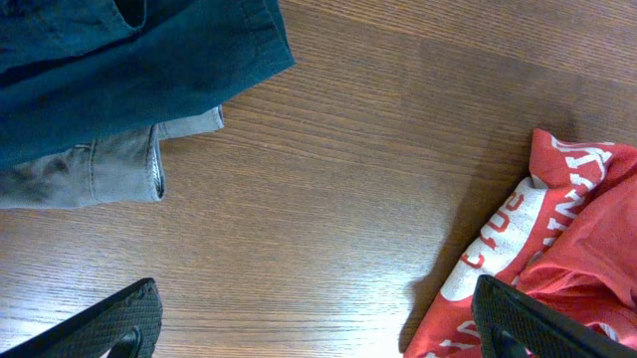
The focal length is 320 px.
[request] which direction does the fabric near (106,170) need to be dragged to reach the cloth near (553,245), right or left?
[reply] right
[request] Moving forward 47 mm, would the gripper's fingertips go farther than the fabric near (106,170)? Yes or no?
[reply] no
